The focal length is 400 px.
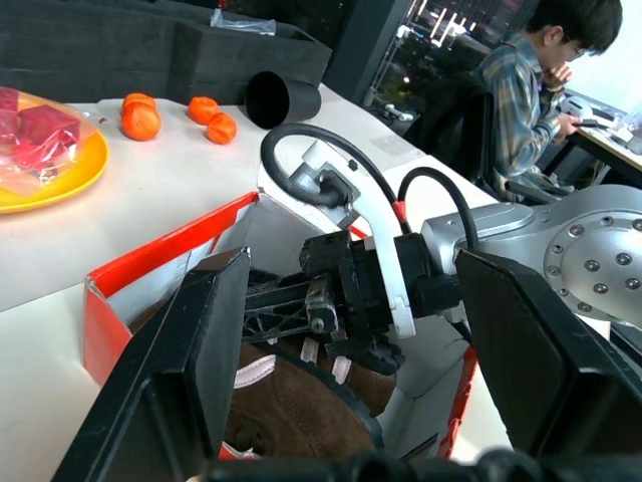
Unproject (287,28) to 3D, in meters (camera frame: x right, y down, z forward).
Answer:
(-0.057, -0.363, 0.669)

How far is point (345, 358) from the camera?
21.1 centimetres

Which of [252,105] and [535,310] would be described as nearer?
[535,310]

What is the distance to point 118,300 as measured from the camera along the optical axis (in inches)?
8.13

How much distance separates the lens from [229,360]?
79 mm

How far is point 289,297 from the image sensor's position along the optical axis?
206 mm

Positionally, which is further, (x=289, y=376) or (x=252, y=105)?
(x=252, y=105)

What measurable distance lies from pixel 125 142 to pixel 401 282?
383mm

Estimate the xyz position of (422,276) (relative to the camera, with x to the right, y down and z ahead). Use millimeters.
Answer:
(52, 17, 202)

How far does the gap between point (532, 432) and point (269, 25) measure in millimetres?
680

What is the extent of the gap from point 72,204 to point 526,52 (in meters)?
1.09

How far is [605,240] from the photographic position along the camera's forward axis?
0.613 ft

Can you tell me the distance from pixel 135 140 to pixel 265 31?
29.7 cm

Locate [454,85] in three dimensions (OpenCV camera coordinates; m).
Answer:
(0.347, -0.407, 1.024)

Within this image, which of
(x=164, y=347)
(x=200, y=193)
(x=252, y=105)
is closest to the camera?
(x=164, y=347)

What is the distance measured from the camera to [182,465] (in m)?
0.07

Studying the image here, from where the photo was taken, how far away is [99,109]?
1.510 feet

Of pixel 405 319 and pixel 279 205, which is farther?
pixel 279 205

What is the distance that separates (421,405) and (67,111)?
420mm

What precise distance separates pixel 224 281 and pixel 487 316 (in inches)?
2.24

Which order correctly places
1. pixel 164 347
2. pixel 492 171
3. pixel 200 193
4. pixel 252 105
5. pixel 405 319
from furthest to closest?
pixel 492 171, pixel 252 105, pixel 200 193, pixel 405 319, pixel 164 347

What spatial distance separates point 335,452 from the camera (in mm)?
192

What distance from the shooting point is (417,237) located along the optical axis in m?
0.21
